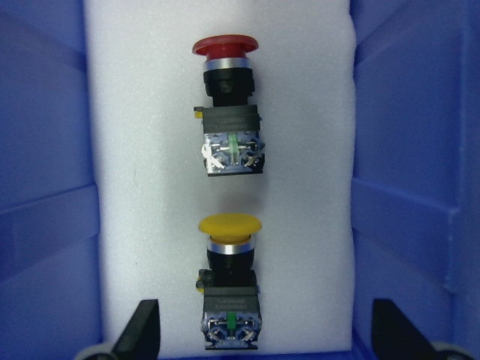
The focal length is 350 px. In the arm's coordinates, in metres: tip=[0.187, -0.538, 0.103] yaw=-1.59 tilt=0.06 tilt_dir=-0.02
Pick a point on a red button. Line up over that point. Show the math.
Red button: at (226, 106)
Where the gripper would land: (261, 259)
Offset right in the image: about -0.020 m
Offset up in the image: about 0.099 m
Image right, in the arm's axes = (cos(yaw), sin(yaw)) = (cos(-1.59), sin(-1.59)) = (-0.019, -1.000)
Image up, in the arm's axes = (-sin(yaw), cos(yaw)) = (1.000, -0.019)
Move = offset right * image right + offset up * image up = -0.020 * (-0.019, -1.000) + 0.099 * (1.000, -0.019) = (0.099, 0.018) m
Target = tip + move = (0.187, -0.538) + (0.099, 0.018) = (0.286, -0.520) m
Length of the move = sqrt(0.099^2 + 0.018^2) = 0.101 m
Lined up already (within 0.02 m)? 0.101 >= 0.02, so no
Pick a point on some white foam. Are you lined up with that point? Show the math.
White foam: at (135, 150)
Where the gripper would land: (261, 259)
Offset right in the image: about -0.081 m
Offset up in the image: about 0.075 m
Image right, in the arm's axes = (cos(yaw), sin(yaw)) = (cos(-1.59), sin(-1.59)) = (-0.019, -1.000)
Image up, in the arm's axes = (-sin(yaw), cos(yaw)) = (1.000, -0.019)
Move = offset right * image right + offset up * image up = -0.081 * (-0.019, -1.000) + 0.075 * (1.000, -0.019) = (0.077, 0.080) m
Target = tip + move = (0.187, -0.538) + (0.077, 0.080) = (0.264, -0.458) m
Length of the move = sqrt(0.077^2 + 0.080^2) = 0.111 m
Lined up (within 0.02 m)? 0.111 >= 0.02, so no
